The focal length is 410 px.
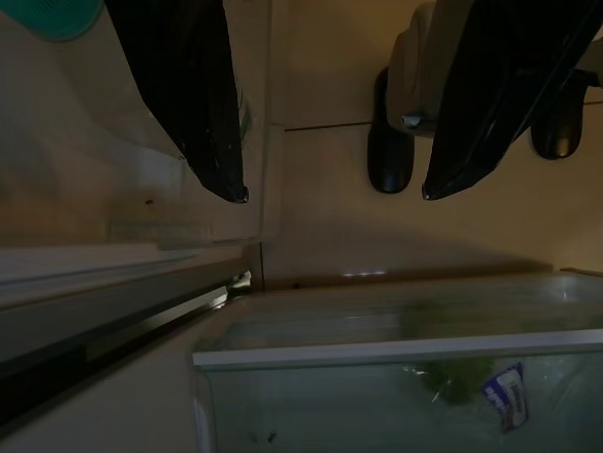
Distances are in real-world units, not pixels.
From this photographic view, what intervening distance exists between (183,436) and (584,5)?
14.23 inches

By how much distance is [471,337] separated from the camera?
1.124 ft

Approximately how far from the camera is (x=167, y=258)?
224mm

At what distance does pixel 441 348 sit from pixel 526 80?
31.2cm

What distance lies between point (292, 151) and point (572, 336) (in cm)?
48.1

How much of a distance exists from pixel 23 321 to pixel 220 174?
12.7 centimetres

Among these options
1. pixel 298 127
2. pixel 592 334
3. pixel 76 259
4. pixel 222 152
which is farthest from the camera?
pixel 298 127

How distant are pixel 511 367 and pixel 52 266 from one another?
485mm

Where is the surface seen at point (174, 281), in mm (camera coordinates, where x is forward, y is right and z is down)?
(330, -104, 45)

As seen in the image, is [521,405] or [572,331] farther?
[521,405]

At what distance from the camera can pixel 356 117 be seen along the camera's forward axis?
0.680 meters

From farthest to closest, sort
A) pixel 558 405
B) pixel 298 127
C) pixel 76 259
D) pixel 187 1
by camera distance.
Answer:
pixel 298 127 > pixel 558 405 > pixel 76 259 > pixel 187 1

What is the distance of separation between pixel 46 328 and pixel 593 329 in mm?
400

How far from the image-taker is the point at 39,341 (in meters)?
0.174

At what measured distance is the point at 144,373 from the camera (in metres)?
0.273

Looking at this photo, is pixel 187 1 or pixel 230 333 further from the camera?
pixel 230 333

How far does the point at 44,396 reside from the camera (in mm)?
190

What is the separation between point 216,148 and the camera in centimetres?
8.7

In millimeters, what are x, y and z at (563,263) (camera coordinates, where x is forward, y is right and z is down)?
(645, 423, 60)

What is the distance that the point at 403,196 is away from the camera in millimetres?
675

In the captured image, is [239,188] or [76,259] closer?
[239,188]

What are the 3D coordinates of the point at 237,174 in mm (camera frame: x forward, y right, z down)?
(104, -17, -13)

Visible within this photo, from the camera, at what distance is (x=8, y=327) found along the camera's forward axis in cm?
15.6
